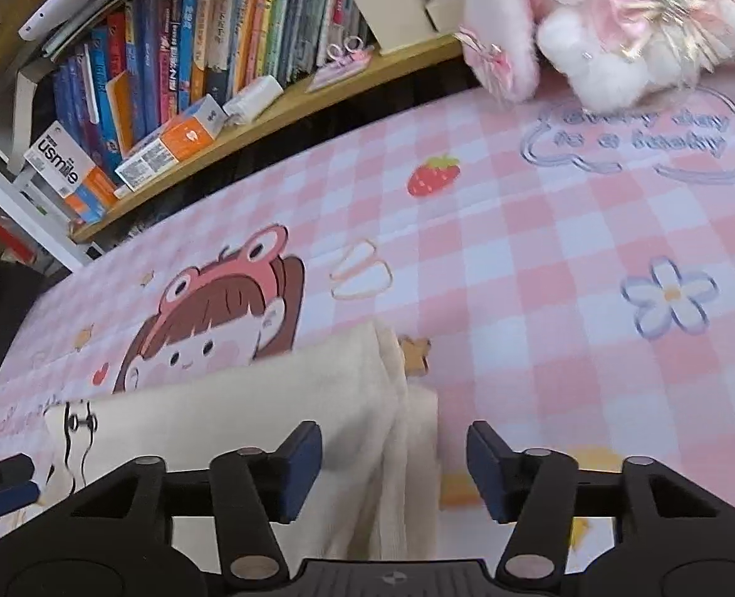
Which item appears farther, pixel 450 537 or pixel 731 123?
pixel 731 123

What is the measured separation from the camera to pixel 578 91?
9.88 inches

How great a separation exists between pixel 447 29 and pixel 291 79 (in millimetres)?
180

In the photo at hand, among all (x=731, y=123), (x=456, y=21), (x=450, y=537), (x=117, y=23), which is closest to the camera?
(x=450, y=537)

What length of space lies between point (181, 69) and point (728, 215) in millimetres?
519

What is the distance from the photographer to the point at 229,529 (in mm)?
65

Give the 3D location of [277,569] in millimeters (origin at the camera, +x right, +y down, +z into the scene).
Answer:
(-13, 37, 55)

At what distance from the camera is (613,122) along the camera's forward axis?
0.829 ft

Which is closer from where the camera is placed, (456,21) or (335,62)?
(456,21)

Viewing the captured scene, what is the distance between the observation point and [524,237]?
0.768 ft

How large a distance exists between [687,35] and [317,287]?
0.286 metres

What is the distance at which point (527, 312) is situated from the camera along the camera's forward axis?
20.5cm

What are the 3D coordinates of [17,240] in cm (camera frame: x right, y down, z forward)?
(-60.0, -10.5, 63.2)

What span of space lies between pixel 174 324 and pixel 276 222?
115 mm

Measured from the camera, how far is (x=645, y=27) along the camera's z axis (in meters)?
0.208

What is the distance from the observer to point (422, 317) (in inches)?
9.20

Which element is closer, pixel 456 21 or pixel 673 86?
pixel 673 86

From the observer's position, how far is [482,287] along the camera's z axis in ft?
0.746

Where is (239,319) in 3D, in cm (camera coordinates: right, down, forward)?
(-8.8, 1.4, 31.2)

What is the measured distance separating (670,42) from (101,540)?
329 millimetres

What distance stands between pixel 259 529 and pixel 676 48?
0.310 meters

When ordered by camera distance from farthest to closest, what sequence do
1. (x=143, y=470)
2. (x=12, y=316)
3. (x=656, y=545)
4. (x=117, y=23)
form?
(x=12, y=316), (x=117, y=23), (x=143, y=470), (x=656, y=545)

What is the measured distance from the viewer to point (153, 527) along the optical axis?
6.2cm
